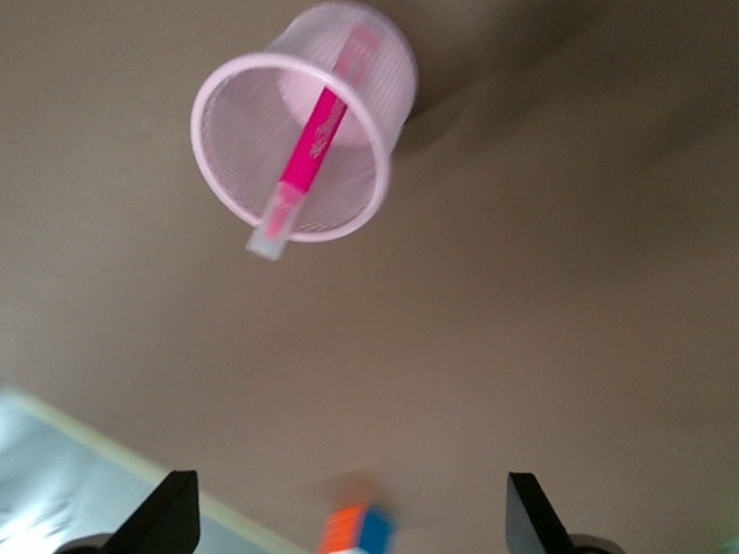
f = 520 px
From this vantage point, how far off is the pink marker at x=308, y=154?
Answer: 9.9 inches
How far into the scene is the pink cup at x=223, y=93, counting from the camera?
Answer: 9.2 inches
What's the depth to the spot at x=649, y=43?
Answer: 9.9 inches
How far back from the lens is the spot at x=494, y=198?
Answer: 12.9 inches
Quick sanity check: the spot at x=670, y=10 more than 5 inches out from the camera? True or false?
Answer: true
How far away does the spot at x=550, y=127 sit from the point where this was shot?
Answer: 11.4 inches
